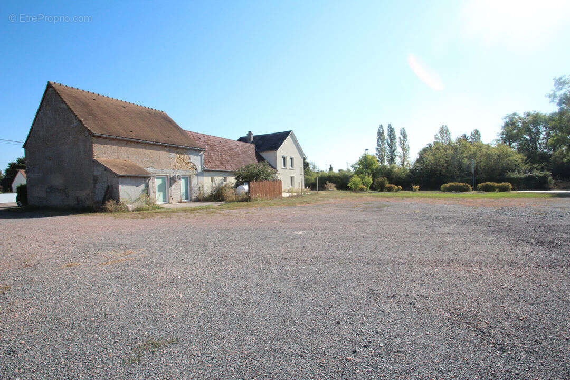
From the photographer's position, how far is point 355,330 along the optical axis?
296 centimetres

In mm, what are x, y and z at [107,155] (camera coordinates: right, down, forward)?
(-10174, -1950, 17031)

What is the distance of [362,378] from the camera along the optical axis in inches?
89.7

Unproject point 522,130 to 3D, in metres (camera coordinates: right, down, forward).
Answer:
(45.21, -11.29, 56.53)

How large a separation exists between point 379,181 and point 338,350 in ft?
134

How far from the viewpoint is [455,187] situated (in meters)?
31.6

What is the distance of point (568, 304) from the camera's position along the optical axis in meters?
3.40

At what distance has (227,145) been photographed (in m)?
30.0

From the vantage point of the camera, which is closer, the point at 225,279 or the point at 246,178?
the point at 225,279

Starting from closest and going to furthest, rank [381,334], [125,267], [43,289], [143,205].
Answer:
1. [381,334]
2. [43,289]
3. [125,267]
4. [143,205]

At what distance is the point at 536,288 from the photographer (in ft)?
12.8

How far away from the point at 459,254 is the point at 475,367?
12.5ft

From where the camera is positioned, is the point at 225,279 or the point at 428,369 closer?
the point at 428,369

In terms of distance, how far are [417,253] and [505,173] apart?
121ft

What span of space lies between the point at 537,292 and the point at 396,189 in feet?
122

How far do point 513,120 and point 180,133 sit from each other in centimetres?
6429

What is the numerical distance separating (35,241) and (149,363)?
289 inches

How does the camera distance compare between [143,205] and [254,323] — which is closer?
[254,323]

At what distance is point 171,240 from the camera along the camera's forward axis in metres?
7.49

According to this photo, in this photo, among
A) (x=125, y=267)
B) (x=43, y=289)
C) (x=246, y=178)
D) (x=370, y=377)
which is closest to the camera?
(x=370, y=377)

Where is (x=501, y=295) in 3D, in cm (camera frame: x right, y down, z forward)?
(270, 132, 371)

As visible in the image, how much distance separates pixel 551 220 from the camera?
922 cm

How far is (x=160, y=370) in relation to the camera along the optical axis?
7.90 ft
